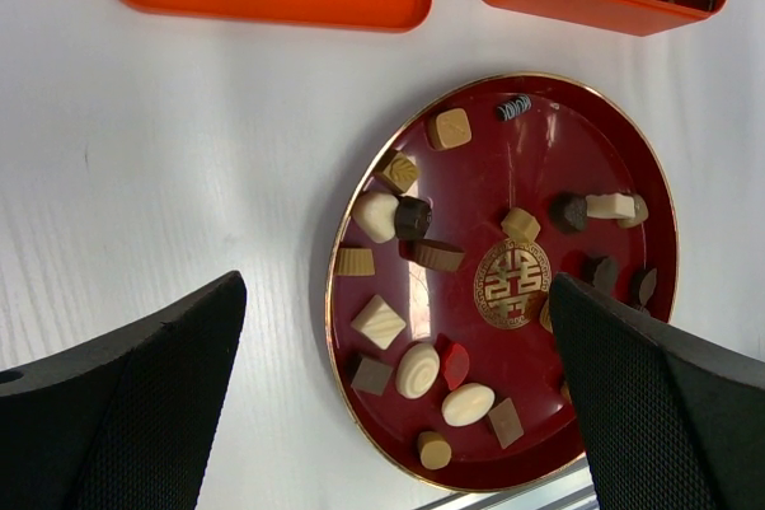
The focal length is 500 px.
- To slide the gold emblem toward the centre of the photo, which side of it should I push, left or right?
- right
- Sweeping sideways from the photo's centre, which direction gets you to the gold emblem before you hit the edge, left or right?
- right
